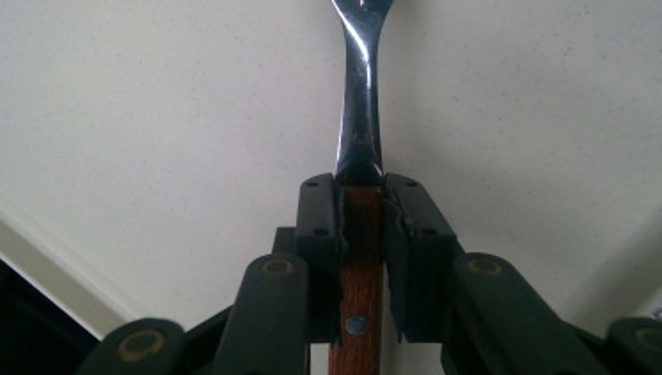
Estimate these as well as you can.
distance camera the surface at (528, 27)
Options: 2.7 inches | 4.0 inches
4.0 inches
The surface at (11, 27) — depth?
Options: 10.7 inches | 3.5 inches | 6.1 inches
6.1 inches
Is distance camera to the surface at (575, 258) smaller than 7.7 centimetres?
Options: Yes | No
No
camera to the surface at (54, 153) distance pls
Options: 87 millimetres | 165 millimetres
165 millimetres
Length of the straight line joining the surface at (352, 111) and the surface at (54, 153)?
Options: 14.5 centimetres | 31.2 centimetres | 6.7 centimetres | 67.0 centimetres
14.5 centimetres
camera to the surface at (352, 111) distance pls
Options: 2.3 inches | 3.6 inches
3.6 inches
